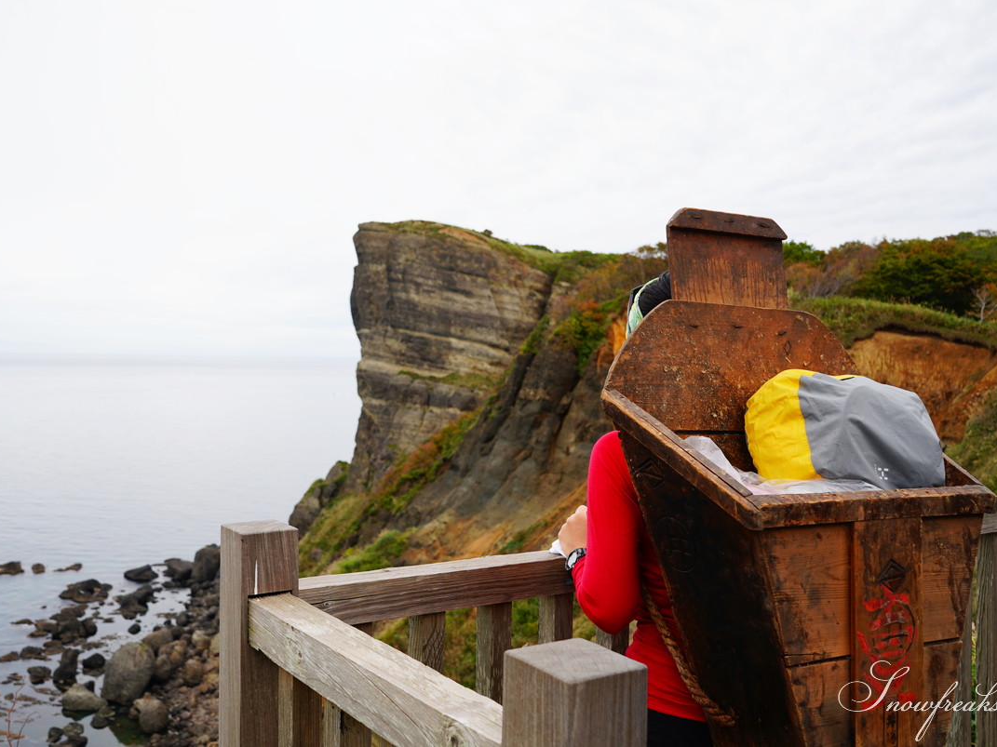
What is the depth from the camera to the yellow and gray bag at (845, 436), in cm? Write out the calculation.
Edges: (745, 422), (939, 440)
True size across the view ≈ 38.5 cm
Size in the image = sqrt((939 - 745)^2 + (440 - 422)^2) = 195 px
Focal length ≈ 750 px
Depth = focal length * true size / size in the image = 750 * 38.5 / 195 = 148.1 cm
